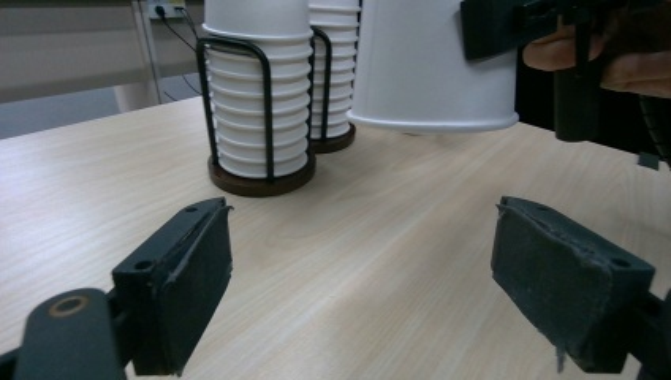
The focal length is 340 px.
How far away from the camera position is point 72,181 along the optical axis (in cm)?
30.6

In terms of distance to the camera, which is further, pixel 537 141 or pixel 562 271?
pixel 537 141

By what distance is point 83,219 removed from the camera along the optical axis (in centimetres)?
26.5

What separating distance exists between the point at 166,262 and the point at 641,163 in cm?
50.3

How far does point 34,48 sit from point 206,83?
1134mm

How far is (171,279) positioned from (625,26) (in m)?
0.244

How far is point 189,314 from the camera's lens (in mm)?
74

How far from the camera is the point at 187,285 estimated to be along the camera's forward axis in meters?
0.073

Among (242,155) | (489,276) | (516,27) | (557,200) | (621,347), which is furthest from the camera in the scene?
(557,200)

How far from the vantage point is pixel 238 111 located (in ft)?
0.879

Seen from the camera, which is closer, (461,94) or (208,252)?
(208,252)

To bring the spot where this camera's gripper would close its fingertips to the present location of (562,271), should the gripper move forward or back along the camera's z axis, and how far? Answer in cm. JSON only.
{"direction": "back", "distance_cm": 3.9}

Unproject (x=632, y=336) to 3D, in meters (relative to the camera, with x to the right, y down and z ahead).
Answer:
(0.057, 0.028, 0.066)

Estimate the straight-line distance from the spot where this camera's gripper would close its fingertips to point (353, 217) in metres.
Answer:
0.173

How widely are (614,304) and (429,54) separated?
4.55 inches

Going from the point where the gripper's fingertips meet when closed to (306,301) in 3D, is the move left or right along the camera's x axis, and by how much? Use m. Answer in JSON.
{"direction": "left", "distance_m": 0.028}

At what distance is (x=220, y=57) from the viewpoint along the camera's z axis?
254 mm

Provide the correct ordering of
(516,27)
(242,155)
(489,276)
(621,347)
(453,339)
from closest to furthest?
(621,347) → (516,27) → (453,339) → (489,276) → (242,155)

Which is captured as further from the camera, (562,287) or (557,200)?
(557,200)

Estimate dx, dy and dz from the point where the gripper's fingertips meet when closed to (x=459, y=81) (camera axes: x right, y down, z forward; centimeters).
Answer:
(4.5, -5.5, 3.5)

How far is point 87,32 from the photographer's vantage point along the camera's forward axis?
1.078 m

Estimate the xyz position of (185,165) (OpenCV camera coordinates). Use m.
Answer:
(-0.147, -0.024, 0.338)

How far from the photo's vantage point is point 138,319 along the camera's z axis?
65mm

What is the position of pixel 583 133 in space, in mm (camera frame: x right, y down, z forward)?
(160, -36, 220)

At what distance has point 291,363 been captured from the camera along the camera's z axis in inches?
7.17

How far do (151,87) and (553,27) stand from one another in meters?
1.397

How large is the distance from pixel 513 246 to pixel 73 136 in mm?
447
